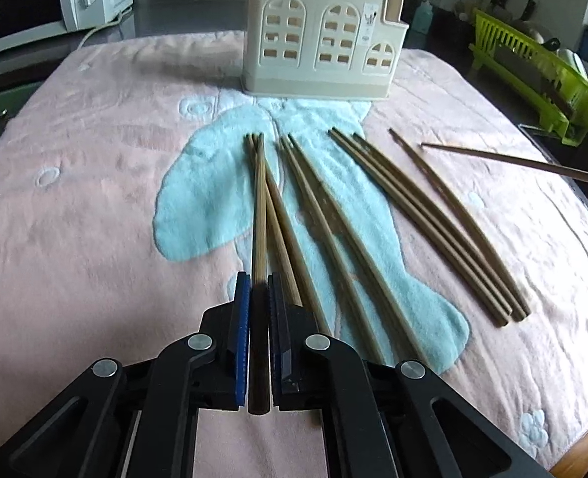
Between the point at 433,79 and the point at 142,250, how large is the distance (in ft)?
1.802

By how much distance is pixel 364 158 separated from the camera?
0.275 meters

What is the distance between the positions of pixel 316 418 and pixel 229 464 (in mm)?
51

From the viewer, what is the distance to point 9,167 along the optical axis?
0.197 meters

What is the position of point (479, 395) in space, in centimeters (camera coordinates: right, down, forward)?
(12.3, 10.5, 15.6)

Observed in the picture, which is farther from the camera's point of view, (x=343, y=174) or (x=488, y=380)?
(x=343, y=174)

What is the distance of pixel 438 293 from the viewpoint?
0.201 meters

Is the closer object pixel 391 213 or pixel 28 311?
pixel 28 311

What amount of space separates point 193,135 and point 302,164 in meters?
0.103

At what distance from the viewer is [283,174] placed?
24.9 centimetres

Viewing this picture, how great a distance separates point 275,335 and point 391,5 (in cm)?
40.2

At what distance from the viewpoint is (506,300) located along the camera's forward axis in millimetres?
201

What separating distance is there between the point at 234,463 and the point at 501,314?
0.203m

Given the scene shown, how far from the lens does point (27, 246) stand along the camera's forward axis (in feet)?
0.526

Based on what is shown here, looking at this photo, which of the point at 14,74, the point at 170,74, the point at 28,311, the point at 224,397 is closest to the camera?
the point at 224,397

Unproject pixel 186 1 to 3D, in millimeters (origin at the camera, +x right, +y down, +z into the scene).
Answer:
(-338, -775, 746)

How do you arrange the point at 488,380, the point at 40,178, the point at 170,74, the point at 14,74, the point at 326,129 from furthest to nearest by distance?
the point at 14,74, the point at 170,74, the point at 326,129, the point at 40,178, the point at 488,380

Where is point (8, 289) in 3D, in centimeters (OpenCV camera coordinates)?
(-18.8, 4.2, 13.8)

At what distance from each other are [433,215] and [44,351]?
296mm

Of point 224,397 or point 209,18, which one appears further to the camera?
point 209,18

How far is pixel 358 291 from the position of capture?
194 mm

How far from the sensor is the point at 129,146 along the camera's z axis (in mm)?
237

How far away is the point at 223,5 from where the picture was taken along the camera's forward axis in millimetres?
711
